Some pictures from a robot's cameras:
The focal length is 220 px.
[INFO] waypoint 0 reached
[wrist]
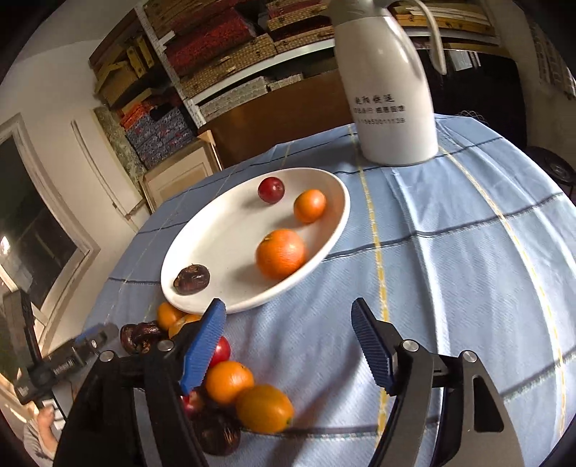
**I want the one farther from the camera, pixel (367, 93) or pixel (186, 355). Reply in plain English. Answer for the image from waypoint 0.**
My answer is pixel (367, 93).

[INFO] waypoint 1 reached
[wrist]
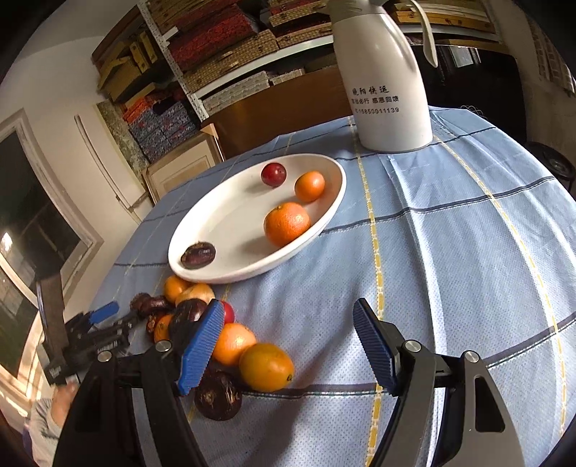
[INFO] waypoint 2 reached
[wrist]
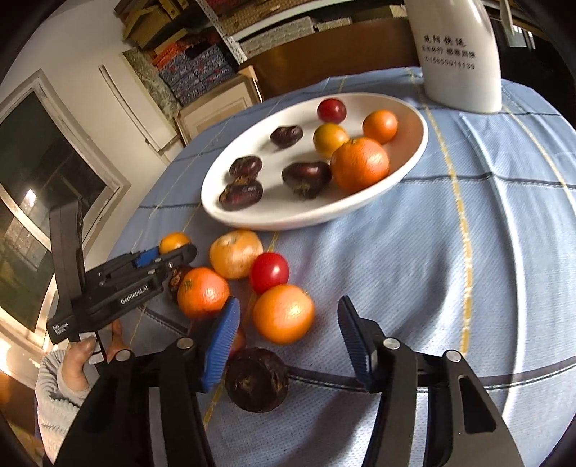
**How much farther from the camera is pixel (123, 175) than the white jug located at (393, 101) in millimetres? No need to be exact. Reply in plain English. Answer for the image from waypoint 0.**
The gap is 919 millimetres.

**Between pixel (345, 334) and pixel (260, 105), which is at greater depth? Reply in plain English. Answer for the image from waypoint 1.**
Looks like pixel (260, 105).

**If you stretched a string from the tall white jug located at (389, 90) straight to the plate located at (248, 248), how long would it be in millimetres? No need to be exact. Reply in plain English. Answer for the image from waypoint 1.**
About 297 millimetres, straight-line.

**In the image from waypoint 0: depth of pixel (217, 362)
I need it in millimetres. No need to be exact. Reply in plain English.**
159 millimetres from the camera.

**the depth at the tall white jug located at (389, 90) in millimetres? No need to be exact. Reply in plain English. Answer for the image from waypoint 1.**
Maybe 237 millimetres.

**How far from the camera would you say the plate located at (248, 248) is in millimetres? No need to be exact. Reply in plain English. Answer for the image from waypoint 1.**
It's roughly 260 millimetres from the lens.

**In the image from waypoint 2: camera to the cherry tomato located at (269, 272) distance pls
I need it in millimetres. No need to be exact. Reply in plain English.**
About 148 millimetres from the camera.

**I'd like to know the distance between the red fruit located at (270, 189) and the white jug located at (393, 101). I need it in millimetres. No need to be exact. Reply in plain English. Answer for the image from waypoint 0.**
I get 218 millimetres.

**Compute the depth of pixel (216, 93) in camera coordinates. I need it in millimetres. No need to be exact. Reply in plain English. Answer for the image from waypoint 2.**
999 millimetres or so.

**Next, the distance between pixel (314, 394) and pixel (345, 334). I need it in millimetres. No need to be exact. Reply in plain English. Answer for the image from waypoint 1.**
Close to 51 millimetres.

